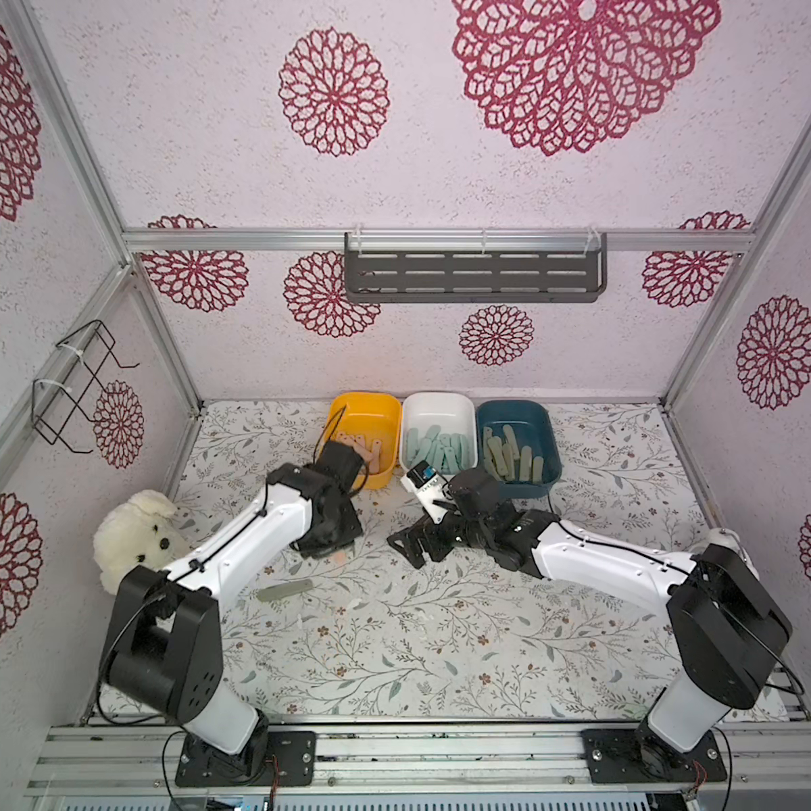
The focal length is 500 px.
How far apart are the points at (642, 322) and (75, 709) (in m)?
1.326
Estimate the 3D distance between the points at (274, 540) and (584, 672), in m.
0.590
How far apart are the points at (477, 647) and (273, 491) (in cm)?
48.1
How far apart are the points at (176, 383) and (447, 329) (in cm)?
65.3
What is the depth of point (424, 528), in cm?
75.4
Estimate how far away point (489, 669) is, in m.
0.844
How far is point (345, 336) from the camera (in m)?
1.142
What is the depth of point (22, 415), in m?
0.705
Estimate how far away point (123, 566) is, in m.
0.766
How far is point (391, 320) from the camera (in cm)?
111.2
